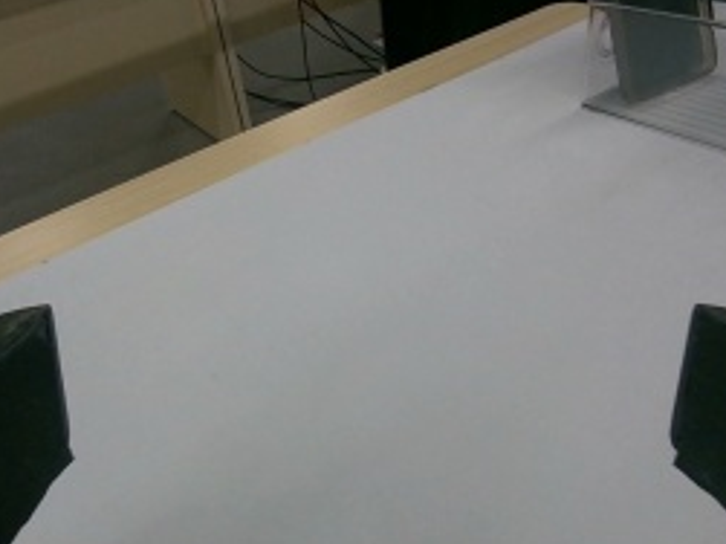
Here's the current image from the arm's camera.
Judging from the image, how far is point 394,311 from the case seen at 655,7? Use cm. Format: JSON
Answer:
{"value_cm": 29.1}
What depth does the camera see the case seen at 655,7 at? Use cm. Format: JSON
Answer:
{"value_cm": 43.5}
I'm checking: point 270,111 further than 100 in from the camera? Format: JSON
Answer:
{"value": false}
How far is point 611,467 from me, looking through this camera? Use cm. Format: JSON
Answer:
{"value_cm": 24.0}
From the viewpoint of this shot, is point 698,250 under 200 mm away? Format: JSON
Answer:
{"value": false}
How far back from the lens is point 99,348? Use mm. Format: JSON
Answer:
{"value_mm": 314}
